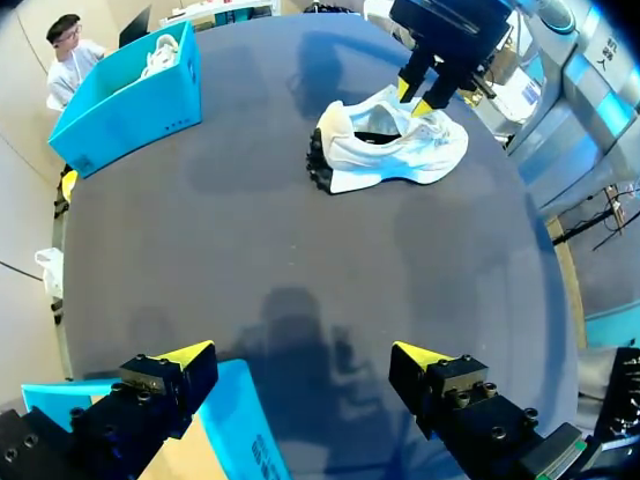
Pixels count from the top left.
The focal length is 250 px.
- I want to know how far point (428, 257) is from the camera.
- The depth is 321 mm.
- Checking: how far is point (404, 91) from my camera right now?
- Looks like 248 mm.
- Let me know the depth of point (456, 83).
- 191 mm or so.
